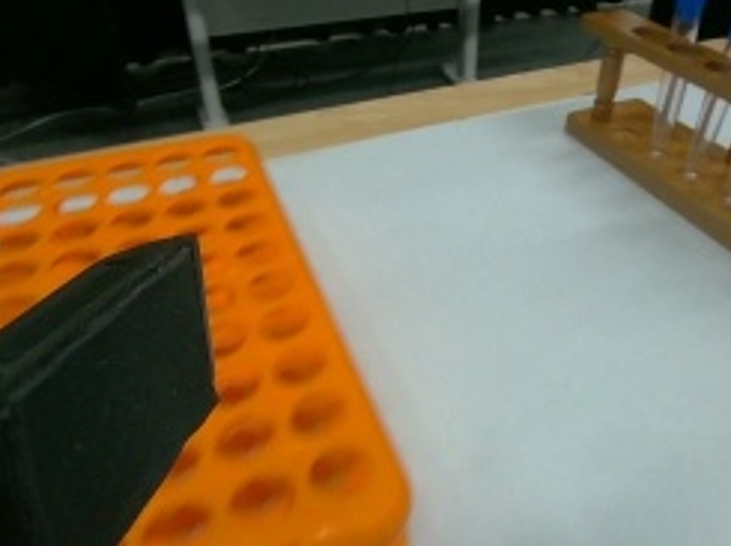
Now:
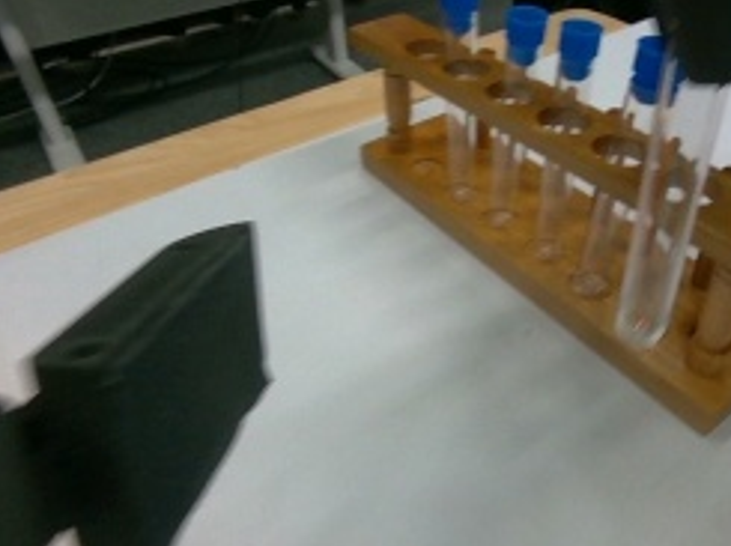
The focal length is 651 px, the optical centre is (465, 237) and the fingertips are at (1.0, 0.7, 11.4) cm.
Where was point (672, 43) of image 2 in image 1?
out of view
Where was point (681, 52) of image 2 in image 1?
out of view
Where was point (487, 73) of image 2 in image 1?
[703, 55]
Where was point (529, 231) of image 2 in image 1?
[715, 187]
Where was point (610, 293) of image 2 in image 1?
out of view
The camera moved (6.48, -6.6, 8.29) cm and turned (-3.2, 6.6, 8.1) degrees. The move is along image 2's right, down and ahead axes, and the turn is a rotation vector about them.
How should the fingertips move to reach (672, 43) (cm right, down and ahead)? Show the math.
Same point in image 1: out of view, so can't triangulate
Depth: about 12.4 cm
Right of the camera = (x - centre x) * depth / focal length = (672 - 465) * 12.4 / 651 = 3.9 cm
Down from the camera = (y - centre y) * depth / focal length = (43 - 237) * 12.4 / 651 = -3.7 cm
From the fingertips = (right, down, depth) - fingertips = (3.9, -3.7, 12.4) - (1.0, 0.7, 11.4) = (2.9, -4.4, 1.0) cm
If I closed now, would that point be between the fingertips? no
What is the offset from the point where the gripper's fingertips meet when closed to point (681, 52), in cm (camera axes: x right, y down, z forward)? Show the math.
Same point in image 1: out of view, so can't triangulate
Depth: about 12.2 cm
Right of the camera = (x - centre x) * depth / focal length = (681 - 465) * 12.2 / 651 = 4.0 cm
Down from the camera = (y - centre y) * depth / focal length = (52 - 237) * 12.2 / 651 = -3.5 cm
From the fingertips = (right, down, depth) - fingertips = (4.0, -3.5, 12.2) - (1.0, 0.7, 11.4) = (3.0, -4.2, 0.8) cm
If I closed now, would that point be between the fingertips? no
